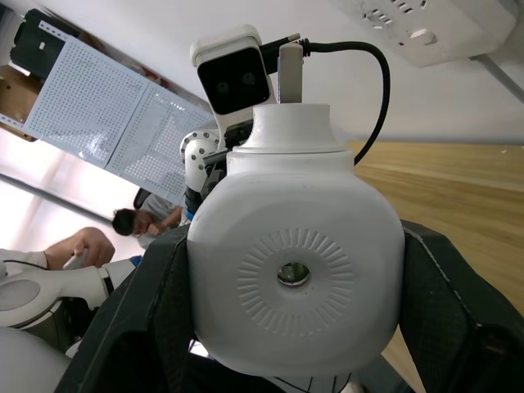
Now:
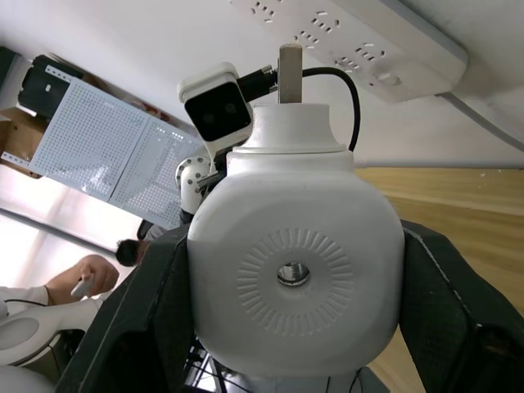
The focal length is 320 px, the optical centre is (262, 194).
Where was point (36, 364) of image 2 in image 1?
[37, 328]
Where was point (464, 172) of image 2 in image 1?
[482, 148]
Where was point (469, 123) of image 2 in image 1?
[500, 93]
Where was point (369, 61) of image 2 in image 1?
[405, 14]
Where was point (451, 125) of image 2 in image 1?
[479, 96]
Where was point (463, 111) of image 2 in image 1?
[496, 79]
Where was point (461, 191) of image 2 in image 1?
[478, 168]
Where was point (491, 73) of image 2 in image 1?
out of view
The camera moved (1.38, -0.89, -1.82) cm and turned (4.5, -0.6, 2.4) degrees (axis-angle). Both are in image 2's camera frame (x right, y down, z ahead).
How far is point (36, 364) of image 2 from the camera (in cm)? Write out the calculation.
Same point in image 1: (37, 328)
Lens distortion: small
With the camera's turn undone = (37, 328) rotated by (-4.5, 0.6, -2.4) degrees = (40, 367)
Disparity in x = 40 − 36 = 4 px, too small to triangulate
Depth ≈ 26.2 cm
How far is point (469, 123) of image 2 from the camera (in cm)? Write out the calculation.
Same point in image 1: (500, 93)
Lens distortion: too large to triangulate
Depth ≈ 31.0 cm
